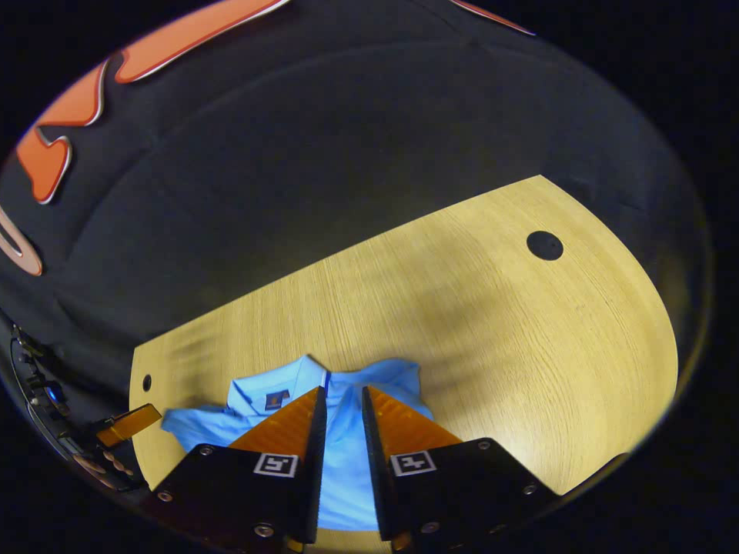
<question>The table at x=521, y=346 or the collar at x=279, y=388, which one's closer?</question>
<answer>The table.</answer>
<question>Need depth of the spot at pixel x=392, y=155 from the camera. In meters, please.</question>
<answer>Approx. 0.247 m.</answer>
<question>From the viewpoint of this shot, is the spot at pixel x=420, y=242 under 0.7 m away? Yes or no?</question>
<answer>Yes.</answer>
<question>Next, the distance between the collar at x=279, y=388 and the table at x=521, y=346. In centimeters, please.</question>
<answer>Approx. 30.5 cm.</answer>
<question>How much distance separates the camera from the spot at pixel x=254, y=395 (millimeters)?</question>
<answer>Approx. 278 mm.</answer>
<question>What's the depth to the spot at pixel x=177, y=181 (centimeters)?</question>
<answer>Approx. 16.9 cm.</answer>
